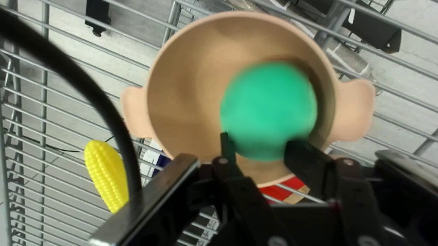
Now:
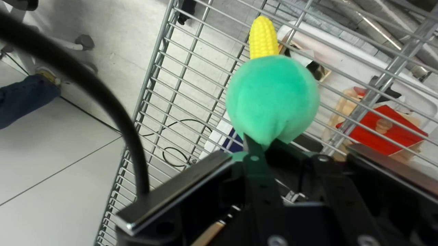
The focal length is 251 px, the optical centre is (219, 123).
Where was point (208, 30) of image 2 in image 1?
[128, 41]
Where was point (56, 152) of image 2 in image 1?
out of view
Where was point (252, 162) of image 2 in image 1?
on the gripper
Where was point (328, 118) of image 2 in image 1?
hidden
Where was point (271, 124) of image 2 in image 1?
moved
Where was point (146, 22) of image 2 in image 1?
[59, 33]
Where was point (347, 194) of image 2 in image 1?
on the gripper
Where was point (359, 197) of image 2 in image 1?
on the gripper
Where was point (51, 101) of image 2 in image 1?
out of view
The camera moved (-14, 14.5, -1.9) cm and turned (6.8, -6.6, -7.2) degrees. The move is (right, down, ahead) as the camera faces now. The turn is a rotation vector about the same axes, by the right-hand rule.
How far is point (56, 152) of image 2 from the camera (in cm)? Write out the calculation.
Match in image 1: out of view, so can't triangulate
Estimated depth ≈ 104.1 cm
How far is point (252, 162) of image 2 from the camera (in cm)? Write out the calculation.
Match in image 1: it moves with the camera, so can't triangulate
Estimated depth ≈ 12.2 cm
